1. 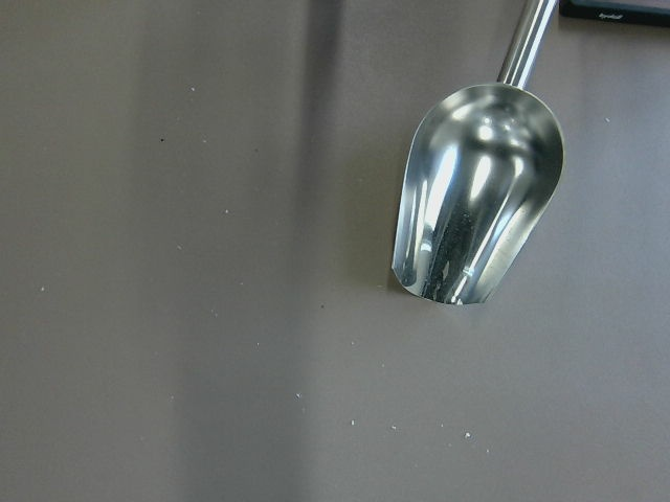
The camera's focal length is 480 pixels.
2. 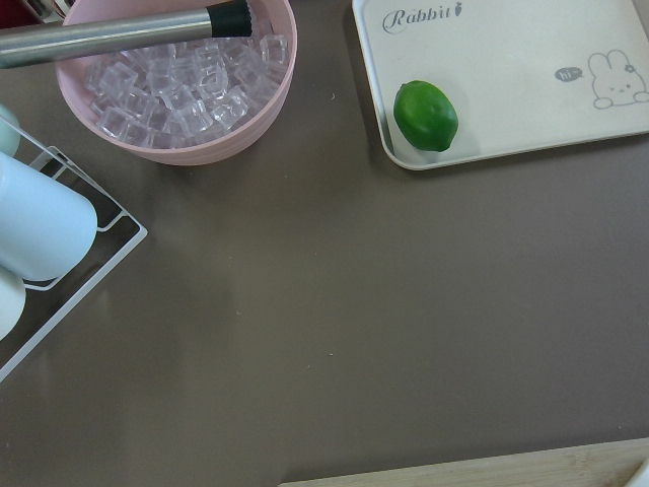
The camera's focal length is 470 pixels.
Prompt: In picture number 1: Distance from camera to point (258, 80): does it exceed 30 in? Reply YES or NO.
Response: NO

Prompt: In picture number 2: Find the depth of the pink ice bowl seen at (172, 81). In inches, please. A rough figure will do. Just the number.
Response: 16

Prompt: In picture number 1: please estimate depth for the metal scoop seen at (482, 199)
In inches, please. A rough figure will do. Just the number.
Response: 13

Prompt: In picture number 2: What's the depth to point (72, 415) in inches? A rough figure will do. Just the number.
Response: 16

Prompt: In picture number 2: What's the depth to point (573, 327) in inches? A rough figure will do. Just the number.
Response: 16

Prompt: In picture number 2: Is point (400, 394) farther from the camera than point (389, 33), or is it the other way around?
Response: point (389, 33)

